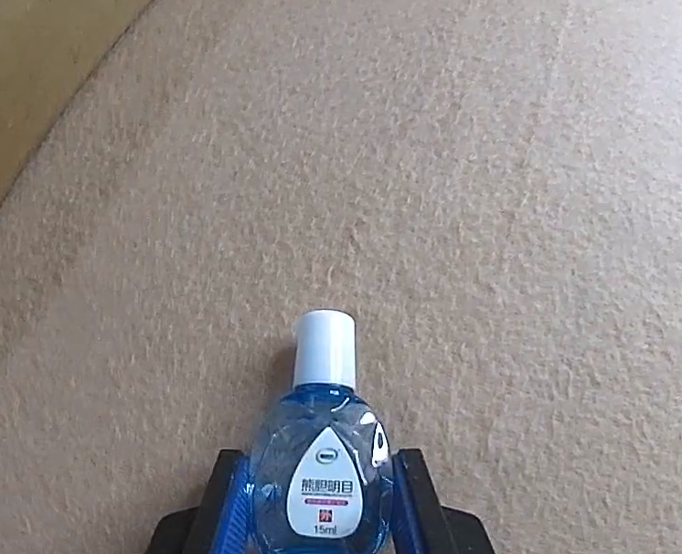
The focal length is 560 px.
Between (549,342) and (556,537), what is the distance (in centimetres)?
4.9

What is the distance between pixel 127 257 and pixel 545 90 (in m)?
0.137

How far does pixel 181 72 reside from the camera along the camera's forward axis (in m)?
0.170

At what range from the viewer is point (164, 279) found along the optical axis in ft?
0.475

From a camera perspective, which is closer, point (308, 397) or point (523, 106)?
point (308, 397)

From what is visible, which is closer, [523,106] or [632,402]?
[632,402]

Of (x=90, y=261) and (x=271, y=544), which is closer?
(x=271, y=544)

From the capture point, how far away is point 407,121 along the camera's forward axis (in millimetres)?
162

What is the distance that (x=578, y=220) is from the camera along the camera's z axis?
5.92 inches

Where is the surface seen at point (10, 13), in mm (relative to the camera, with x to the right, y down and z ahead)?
(-83, -70, 116)

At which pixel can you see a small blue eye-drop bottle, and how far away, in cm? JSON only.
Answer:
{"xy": [323, 473], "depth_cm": 10.5}

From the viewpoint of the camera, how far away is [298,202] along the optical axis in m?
0.152

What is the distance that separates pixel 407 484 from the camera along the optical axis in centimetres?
10.2

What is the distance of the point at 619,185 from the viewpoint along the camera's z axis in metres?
0.155

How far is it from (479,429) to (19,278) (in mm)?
133

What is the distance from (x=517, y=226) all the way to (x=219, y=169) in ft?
0.278

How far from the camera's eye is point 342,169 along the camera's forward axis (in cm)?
15.6

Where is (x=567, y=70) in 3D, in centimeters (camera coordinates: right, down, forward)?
(7.6, -7.0, 17.1)
